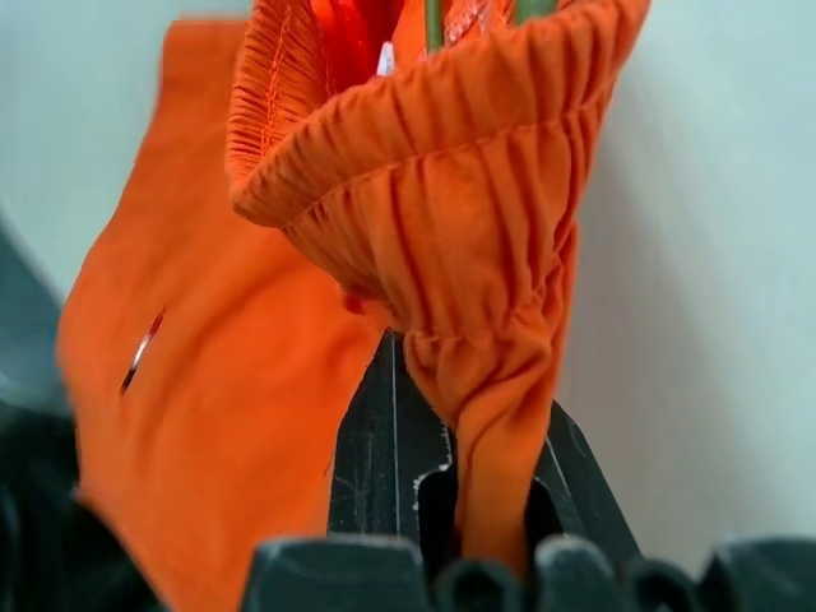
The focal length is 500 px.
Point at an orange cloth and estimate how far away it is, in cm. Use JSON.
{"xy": [429, 184], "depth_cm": 5.6}
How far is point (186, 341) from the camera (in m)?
0.19
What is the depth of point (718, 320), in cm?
17.9
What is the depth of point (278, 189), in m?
0.07
